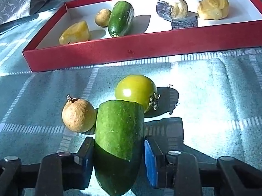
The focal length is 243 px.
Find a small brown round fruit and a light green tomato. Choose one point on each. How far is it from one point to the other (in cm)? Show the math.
Small brown round fruit: pixel (78, 116), depth ~ 19.6 cm
Light green tomato: pixel (135, 90), depth ~ 19.5 cm
Gap in the image plane ~ 5.1 cm
Depth gap = 19.6 - 19.5 = 0.1 cm
Total distance = sqrt(gap in the image plane**2 + depth gap**2) = sqrt(5.1**2 + 0.1**2) = 5.1 cm
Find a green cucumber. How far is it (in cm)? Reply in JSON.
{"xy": [119, 138], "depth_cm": 12.5}
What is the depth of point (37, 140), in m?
0.212
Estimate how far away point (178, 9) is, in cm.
31.8
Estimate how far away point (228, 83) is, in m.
0.213
